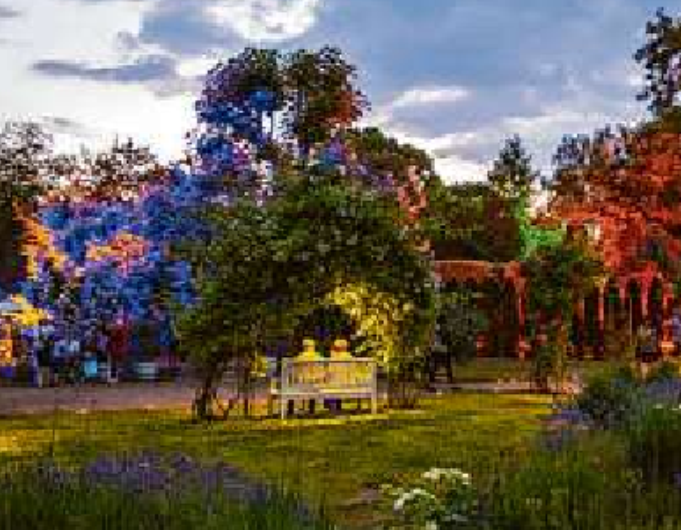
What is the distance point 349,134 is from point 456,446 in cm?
2412

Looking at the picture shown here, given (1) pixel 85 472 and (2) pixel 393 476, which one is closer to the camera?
(1) pixel 85 472

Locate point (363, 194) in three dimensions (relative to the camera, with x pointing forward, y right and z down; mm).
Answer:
(18194, 336, -1032)

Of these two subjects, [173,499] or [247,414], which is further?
[247,414]

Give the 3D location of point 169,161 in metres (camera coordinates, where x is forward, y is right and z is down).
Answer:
(34.21, -4.70, -2.86)

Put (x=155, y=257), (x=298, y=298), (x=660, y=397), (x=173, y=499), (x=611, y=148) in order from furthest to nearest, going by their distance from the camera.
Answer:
(x=155, y=257) → (x=611, y=148) → (x=298, y=298) → (x=660, y=397) → (x=173, y=499)

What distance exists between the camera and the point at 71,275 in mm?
31279

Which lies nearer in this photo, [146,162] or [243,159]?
[243,159]

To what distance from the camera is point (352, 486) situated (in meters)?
10.3

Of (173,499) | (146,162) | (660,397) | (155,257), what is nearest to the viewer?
(173,499)

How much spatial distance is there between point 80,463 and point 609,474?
3.16m

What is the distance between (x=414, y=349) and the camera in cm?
1852

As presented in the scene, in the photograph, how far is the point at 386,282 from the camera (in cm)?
1814

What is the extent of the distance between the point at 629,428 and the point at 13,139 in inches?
1918

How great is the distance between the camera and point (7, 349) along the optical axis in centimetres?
3228

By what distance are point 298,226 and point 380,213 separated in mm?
1207

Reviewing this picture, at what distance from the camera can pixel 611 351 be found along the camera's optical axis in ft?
100.0

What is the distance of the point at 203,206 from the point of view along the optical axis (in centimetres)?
2960

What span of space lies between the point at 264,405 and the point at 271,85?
55.3ft

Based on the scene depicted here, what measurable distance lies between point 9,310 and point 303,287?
18176 mm

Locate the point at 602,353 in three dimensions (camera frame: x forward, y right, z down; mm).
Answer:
(34422, 7253, 2432)

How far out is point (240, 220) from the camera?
59.9 feet

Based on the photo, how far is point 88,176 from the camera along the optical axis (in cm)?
4379
